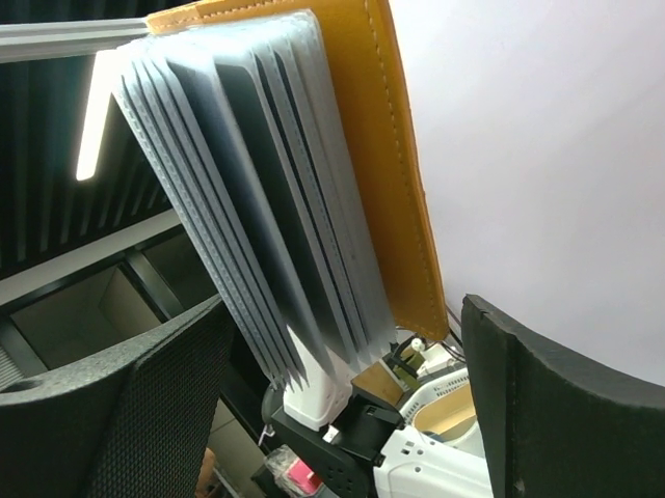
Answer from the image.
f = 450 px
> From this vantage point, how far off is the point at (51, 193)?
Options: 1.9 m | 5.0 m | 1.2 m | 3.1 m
3.1 m
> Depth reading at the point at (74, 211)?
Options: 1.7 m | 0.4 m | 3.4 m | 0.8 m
3.4 m
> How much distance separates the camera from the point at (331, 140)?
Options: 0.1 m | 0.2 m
0.1 m
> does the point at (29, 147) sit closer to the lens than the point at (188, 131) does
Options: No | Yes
No
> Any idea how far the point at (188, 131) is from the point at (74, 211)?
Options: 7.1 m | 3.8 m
3.8 m
